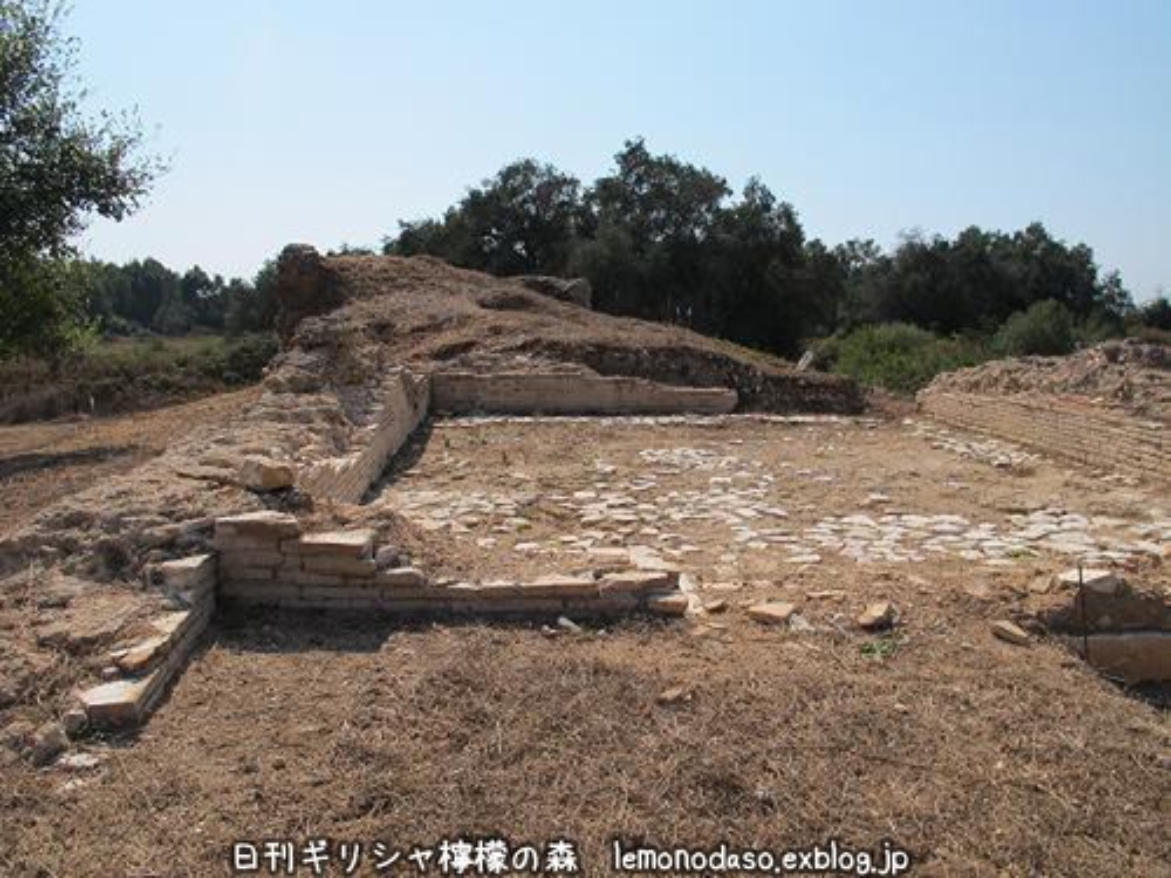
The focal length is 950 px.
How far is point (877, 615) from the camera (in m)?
4.352
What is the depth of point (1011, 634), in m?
4.340
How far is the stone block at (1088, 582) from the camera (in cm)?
458.2
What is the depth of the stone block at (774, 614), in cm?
440.4
